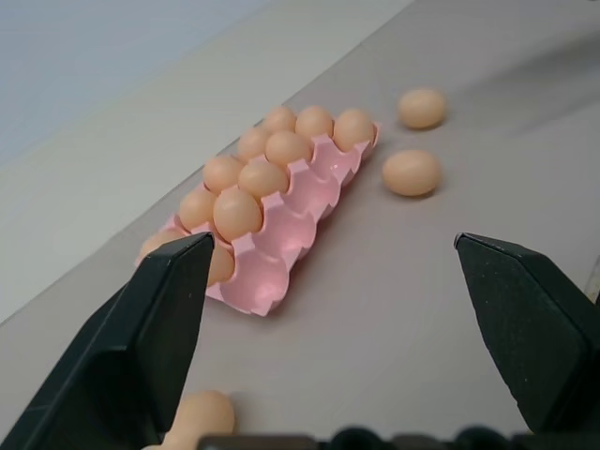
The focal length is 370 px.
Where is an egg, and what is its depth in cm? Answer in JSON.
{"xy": [411, 172], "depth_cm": 28.7}
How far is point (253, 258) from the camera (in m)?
0.27
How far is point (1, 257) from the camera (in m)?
0.40
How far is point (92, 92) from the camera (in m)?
0.66
